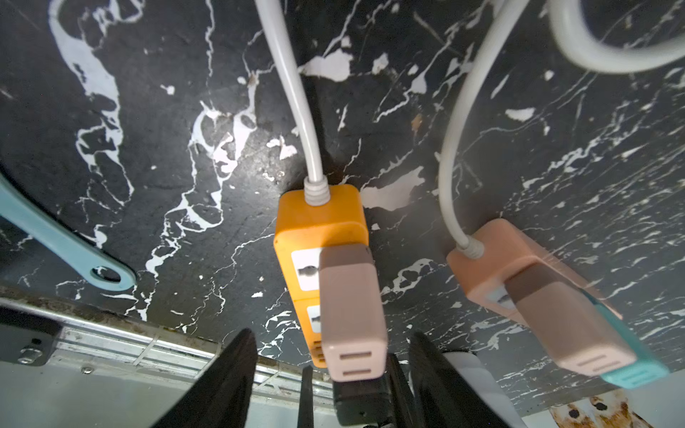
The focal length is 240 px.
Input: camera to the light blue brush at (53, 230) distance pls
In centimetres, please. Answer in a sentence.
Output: By my estimate, the light blue brush at (53, 230) is 14.0 centimetres from the camera.
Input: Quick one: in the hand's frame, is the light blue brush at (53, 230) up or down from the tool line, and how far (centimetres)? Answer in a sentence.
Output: From the hand camera's perspective, the light blue brush at (53, 230) is offset from the gripper centerline by 1.4 centimetres up.
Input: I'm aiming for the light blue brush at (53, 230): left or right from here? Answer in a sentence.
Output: To center on the light blue brush at (53, 230), the arm must translate left.
